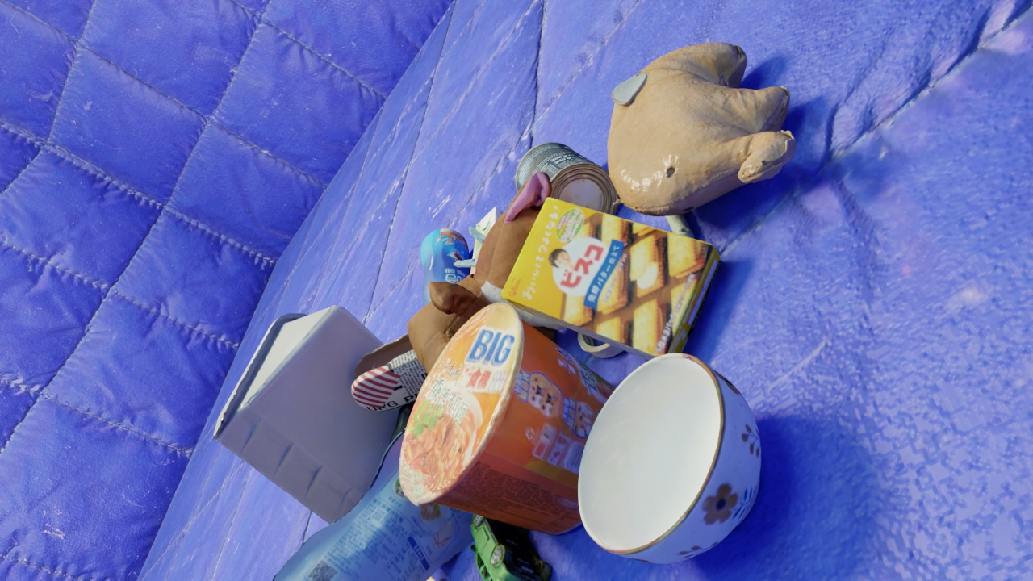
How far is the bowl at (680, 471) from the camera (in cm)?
40.7
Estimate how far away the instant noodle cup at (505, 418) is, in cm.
53.5
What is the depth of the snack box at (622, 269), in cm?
53.8
